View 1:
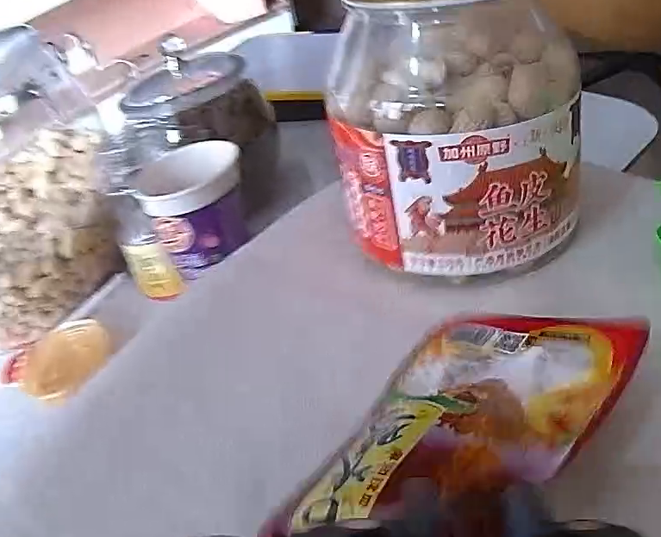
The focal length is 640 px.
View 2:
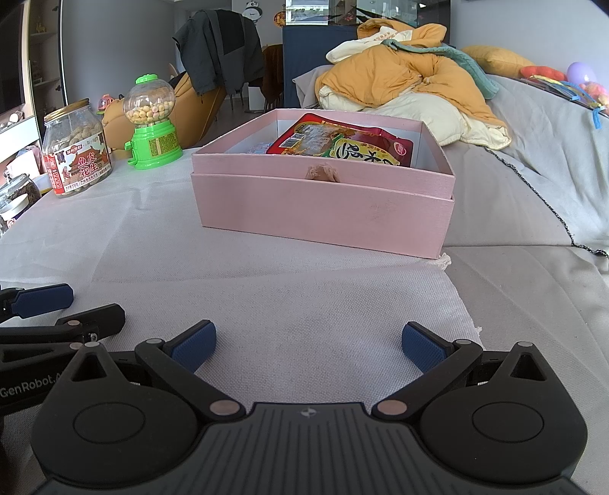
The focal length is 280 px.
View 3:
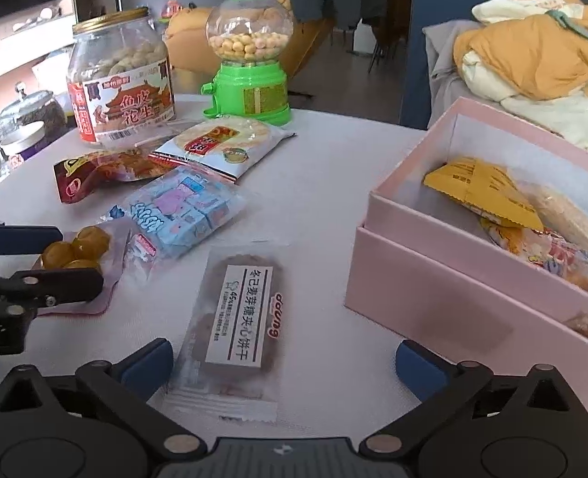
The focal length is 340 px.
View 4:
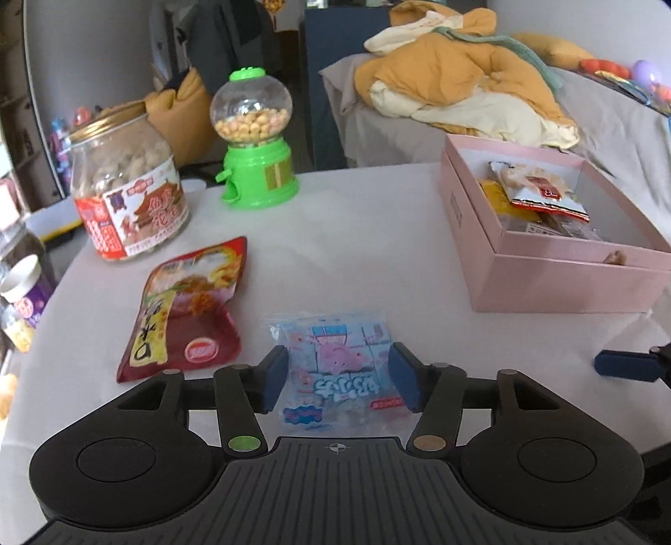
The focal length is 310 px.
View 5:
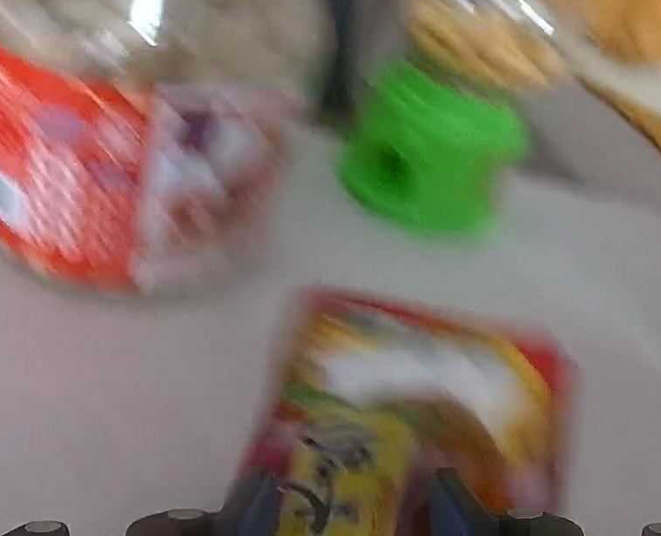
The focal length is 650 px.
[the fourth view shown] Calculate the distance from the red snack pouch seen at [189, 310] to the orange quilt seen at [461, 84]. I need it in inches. 35.3 in
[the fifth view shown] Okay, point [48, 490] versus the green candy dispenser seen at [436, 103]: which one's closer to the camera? point [48, 490]
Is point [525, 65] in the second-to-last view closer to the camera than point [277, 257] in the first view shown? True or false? false
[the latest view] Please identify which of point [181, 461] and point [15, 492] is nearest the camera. point [15, 492]
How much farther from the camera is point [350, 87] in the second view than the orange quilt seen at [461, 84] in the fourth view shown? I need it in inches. 4.7 in
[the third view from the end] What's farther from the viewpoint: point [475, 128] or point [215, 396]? point [475, 128]
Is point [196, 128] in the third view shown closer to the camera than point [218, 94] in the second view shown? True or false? true
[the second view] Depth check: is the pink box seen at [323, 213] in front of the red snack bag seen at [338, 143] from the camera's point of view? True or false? true
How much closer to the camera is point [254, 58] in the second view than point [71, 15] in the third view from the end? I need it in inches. 8.6 in
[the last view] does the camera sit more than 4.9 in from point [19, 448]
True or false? true
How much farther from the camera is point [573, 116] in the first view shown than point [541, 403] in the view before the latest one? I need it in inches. 7.5 in
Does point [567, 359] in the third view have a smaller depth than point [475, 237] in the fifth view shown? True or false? true
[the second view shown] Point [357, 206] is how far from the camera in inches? 7.4 in
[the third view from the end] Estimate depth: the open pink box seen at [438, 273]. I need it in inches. 4.8 in
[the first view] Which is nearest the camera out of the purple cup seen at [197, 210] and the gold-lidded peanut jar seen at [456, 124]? the gold-lidded peanut jar
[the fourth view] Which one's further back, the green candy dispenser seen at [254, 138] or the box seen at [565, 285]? the green candy dispenser
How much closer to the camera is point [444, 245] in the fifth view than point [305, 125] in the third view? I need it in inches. 1.8 in
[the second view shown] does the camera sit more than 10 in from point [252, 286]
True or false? false
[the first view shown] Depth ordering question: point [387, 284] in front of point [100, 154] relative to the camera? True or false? true
